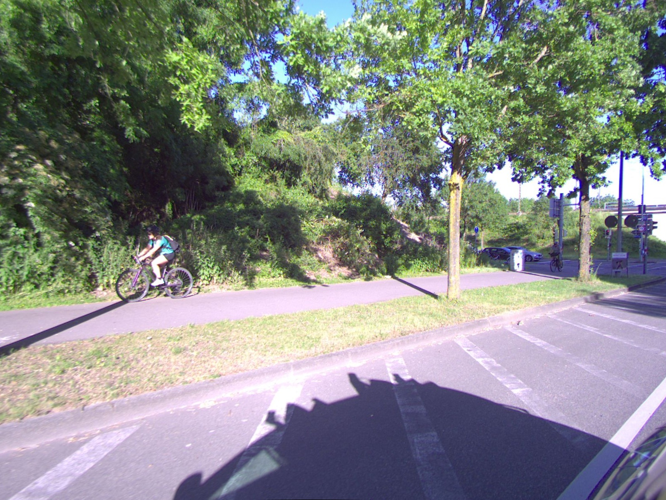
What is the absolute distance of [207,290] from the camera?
34.9 ft

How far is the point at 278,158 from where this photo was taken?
21.7m

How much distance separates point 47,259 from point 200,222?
5604mm

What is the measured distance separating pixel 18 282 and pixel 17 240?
876 millimetres

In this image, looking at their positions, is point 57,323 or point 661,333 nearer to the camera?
point 57,323

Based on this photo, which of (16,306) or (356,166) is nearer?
(16,306)

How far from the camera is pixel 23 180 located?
27.3 feet

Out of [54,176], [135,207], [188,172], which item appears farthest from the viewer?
[135,207]

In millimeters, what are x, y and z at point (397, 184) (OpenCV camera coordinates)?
(4273, -4221, 27822)

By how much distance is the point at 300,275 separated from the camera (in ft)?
45.2

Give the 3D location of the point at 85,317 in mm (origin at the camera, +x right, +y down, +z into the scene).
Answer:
(-4300, 1131, 6970)

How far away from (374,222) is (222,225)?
7.28 meters

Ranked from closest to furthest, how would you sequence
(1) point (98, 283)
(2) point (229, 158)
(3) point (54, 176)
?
(3) point (54, 176) → (1) point (98, 283) → (2) point (229, 158)

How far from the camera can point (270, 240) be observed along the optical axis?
1515cm

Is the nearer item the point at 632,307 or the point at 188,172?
the point at 632,307

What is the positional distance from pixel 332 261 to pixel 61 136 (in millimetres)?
9971

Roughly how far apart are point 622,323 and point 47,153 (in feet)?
42.6

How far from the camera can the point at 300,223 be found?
15350mm

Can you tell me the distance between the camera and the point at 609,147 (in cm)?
1585

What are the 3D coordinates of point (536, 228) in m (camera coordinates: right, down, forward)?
(33.17, -3.45, 69.19)

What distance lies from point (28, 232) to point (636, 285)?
20279 millimetres

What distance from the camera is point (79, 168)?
10180mm

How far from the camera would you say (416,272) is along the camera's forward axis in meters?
17.5
